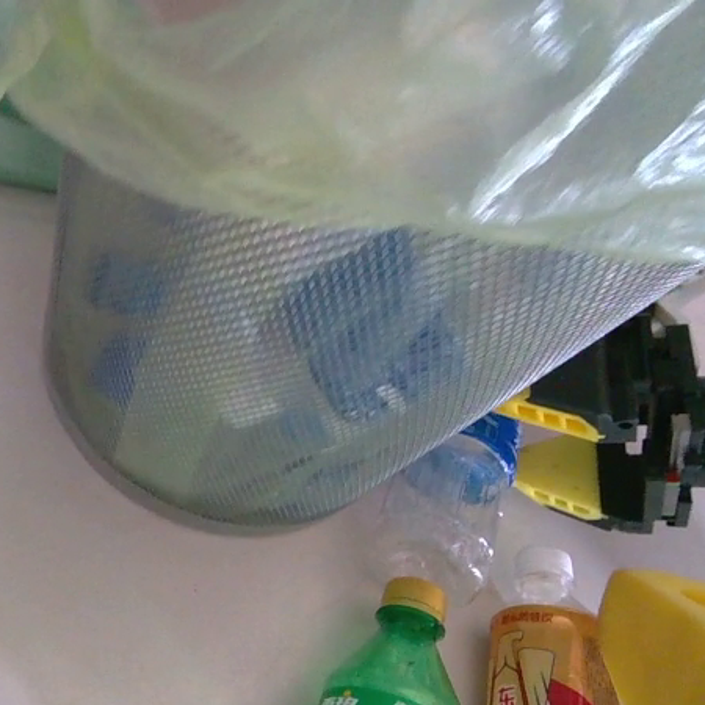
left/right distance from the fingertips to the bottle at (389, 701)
4.0 centimetres to the right to line up with the bottle at (389, 701).
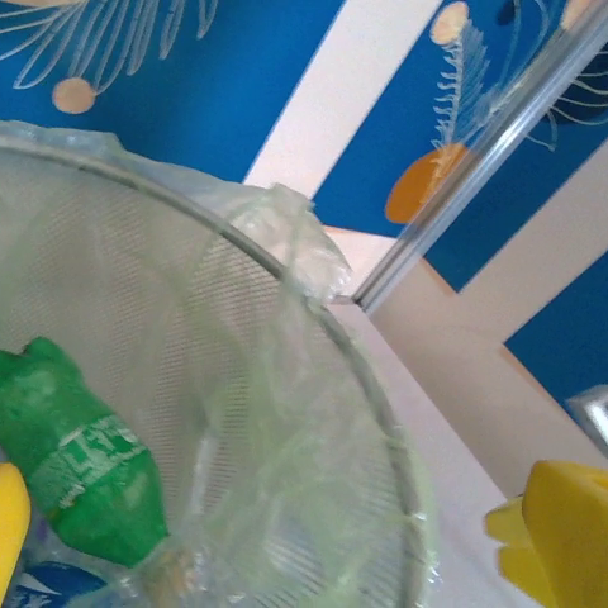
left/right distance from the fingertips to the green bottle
9.0 centimetres to the left to line up with the green bottle.
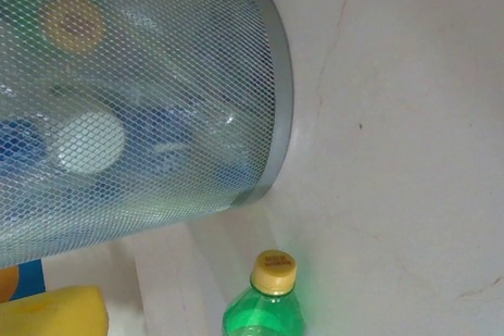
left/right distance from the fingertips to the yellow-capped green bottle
3.6 centimetres to the left to line up with the yellow-capped green bottle.
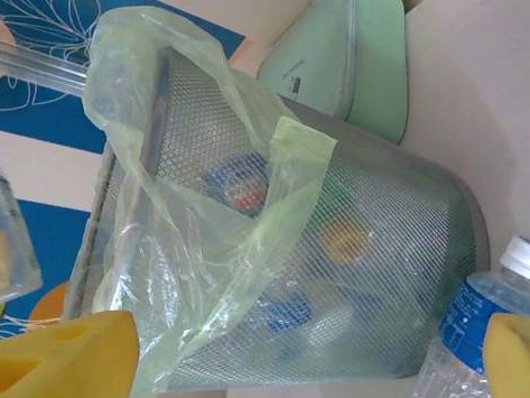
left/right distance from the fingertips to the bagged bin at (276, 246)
1.9 centimetres to the left to line up with the bagged bin at (276, 246).
